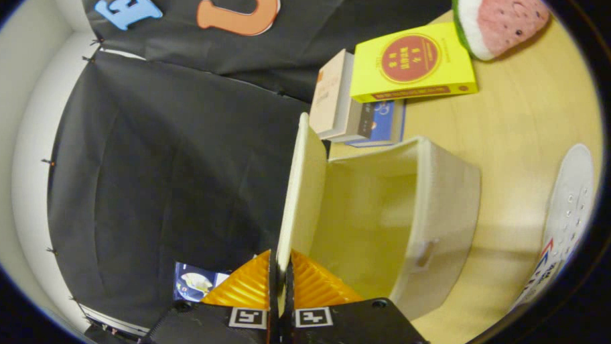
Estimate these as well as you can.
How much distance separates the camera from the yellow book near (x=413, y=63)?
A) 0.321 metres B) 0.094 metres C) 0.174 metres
A) 0.321 metres
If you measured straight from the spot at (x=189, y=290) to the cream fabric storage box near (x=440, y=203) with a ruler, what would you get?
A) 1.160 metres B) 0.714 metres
A) 1.160 metres
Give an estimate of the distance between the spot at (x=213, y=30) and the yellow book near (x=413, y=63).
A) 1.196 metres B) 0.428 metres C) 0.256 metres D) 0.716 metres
D) 0.716 metres
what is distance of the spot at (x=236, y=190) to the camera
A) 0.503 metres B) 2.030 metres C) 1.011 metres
C) 1.011 metres
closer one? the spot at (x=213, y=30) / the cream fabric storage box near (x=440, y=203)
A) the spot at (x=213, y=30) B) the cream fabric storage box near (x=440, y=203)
B) the cream fabric storage box near (x=440, y=203)
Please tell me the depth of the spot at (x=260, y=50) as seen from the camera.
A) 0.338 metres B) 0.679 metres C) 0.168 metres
B) 0.679 metres
